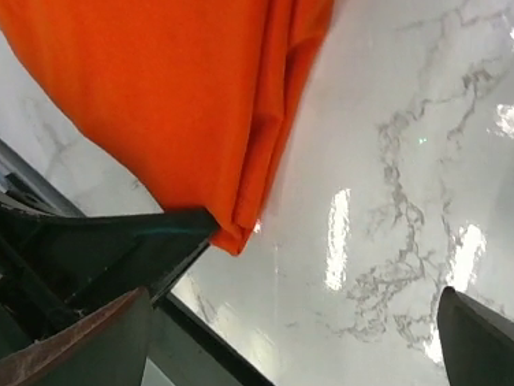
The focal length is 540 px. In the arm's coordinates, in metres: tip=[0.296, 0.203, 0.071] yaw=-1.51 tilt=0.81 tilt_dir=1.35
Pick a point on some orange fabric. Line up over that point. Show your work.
Orange fabric: at (170, 21)
Where the gripper would land: (422, 210)
Error right in the picture ≈ -0.102 m
Error up in the picture ≈ 0.047 m
Picture right, in the arm's axes = (cos(yaw), sin(yaw)) = (cos(-1.51), sin(-1.51)) = (0.061, -0.998)
Picture up, in the arm's axes = (-sin(yaw), cos(yaw)) = (0.998, 0.061)
Move = error right × picture right + error up × picture up = -0.102 × (0.061, -0.998) + 0.047 × (0.998, 0.061) = (0.041, 0.105) m
Goal = tip + move = (0.296, 0.203) + (0.041, 0.105) = (0.337, 0.308) m
Distance to move = √(0.041² + 0.105²) = 0.113 m
Lined up before moving (within 0.02 m)? 0.113 ≥ 0.02, so no
